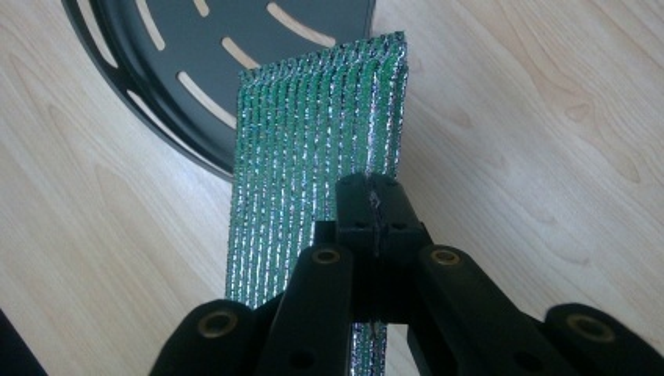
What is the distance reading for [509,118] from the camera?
0.225 metres

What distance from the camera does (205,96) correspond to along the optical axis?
0.242 m

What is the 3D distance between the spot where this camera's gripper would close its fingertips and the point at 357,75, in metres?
0.045

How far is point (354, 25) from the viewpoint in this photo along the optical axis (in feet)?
0.760

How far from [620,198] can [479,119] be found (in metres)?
0.103

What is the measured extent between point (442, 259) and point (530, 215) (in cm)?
18.5

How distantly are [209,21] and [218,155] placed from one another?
97mm

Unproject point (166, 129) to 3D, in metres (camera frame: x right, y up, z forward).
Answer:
(-0.113, 0.040, 0.232)

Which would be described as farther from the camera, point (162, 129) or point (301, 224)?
point (162, 129)

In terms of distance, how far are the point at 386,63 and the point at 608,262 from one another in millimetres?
215

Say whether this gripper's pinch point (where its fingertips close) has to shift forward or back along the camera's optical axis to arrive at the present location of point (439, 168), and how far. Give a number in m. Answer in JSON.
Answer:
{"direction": "forward", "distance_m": 0.116}

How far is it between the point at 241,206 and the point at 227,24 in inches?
5.97

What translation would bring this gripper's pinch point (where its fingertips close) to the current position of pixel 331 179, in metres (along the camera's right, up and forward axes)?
(-0.009, 0.010, 0.014)

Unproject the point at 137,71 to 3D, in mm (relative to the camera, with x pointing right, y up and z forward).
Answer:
(-141, 84, 245)

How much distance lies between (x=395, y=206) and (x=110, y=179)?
0.789 ft

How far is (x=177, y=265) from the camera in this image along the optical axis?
0.801ft

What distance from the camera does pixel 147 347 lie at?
0.246m

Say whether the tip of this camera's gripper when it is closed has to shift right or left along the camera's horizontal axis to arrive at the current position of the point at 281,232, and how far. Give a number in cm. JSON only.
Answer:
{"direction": "left", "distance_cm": 3.0}

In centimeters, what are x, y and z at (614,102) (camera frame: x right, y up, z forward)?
(18.4, 5.5, 21.9)

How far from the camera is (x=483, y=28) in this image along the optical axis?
0.743 feet

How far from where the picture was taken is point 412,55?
23.0cm

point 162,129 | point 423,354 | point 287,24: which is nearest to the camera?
point 423,354

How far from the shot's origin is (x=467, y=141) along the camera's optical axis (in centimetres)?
22.7

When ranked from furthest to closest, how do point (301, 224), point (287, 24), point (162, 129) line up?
1. point (287, 24)
2. point (162, 129)
3. point (301, 224)

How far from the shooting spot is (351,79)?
0.118 meters
